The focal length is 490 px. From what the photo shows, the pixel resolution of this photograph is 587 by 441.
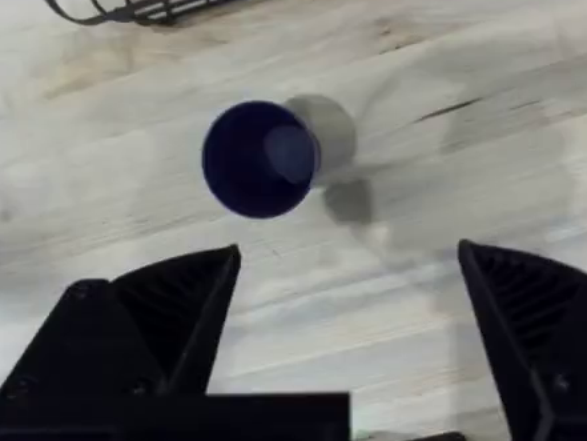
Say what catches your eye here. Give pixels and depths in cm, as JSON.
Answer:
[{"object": "dark blue cup", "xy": [260, 160], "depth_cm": 41.7}]

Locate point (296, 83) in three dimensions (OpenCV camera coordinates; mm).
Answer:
(3, -114, 406)

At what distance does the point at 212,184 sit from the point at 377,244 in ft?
0.522

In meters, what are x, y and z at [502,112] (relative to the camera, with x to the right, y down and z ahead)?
(0.169, -0.087, 0.378)

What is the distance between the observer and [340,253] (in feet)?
1.385

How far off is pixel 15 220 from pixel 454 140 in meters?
0.400

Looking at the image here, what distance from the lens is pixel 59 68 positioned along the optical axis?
44.2 centimetres

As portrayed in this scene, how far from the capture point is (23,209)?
471 mm

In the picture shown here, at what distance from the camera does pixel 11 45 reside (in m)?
0.447

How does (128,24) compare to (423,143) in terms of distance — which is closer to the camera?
(423,143)

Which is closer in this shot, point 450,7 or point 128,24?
point 450,7

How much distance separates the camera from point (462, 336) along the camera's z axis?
0.414 metres

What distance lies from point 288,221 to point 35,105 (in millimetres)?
246

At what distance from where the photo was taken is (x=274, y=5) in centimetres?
39.9

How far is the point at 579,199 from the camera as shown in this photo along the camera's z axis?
377 mm

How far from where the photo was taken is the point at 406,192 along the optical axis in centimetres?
40.3
